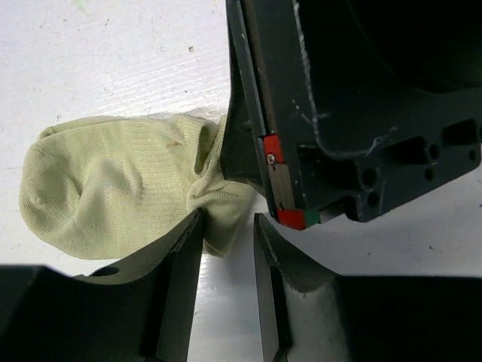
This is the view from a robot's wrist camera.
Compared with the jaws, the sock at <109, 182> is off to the left.
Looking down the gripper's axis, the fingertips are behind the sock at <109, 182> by 0.6 in.
